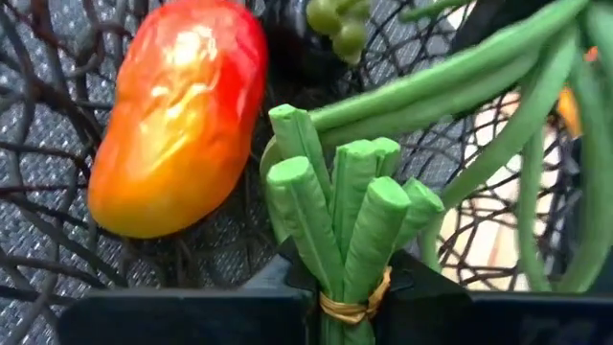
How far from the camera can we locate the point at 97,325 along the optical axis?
0.113 ft

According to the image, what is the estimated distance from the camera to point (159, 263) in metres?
0.163

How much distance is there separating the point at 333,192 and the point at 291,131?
0.72 inches

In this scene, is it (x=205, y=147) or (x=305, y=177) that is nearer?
(x=305, y=177)

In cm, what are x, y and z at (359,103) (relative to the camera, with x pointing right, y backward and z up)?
(1.5, -8.8, 2.0)

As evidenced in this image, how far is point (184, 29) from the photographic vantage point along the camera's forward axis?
0.394 feet

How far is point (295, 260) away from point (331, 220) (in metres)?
0.012

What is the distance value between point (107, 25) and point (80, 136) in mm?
63

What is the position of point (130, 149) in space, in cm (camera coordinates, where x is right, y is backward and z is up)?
(-6.3, -10.9, 0.9)

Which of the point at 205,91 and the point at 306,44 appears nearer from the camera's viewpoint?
the point at 205,91

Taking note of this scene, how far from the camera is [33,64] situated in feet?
0.483

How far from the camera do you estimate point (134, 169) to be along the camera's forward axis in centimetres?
10.8

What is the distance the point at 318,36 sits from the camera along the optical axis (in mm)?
167

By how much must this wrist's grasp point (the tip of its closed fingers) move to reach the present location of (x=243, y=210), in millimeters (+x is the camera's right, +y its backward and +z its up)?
(-50, -80, -3)

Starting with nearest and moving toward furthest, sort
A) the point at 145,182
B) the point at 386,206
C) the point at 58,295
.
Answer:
the point at 386,206 → the point at 145,182 → the point at 58,295

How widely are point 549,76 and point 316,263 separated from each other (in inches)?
3.32

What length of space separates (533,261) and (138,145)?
6.61 inches

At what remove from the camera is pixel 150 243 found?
6.33 inches

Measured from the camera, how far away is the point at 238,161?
13.1 centimetres

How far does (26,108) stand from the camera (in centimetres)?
14.4

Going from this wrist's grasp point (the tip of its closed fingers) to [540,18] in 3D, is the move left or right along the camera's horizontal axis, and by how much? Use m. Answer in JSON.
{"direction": "right", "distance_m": 0.053}

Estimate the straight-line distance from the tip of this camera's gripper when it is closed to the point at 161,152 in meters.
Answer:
0.068

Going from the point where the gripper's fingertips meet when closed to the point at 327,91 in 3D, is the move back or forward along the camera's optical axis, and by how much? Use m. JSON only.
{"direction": "forward", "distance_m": 0.094}

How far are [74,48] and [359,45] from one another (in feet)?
0.492

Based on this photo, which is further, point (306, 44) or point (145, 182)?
point (306, 44)

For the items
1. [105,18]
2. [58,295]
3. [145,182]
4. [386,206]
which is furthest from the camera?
[105,18]

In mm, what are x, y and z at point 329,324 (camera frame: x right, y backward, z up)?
(5, -70, -34)
